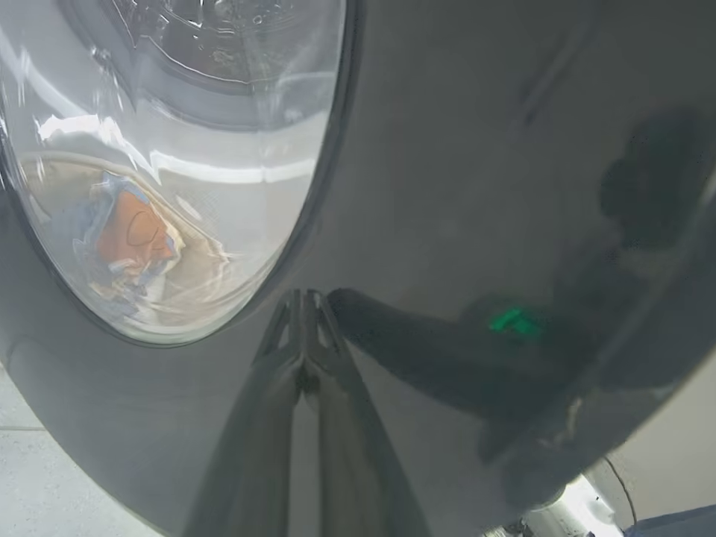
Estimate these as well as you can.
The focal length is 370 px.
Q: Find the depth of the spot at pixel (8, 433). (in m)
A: approximately 0.435 metres
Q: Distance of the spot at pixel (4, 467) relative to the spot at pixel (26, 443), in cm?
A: approximately 3.6 centimetres
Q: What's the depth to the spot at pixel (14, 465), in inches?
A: approximately 16.8 inches
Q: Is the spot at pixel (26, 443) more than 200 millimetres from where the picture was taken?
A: yes
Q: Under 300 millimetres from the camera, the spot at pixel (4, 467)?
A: no
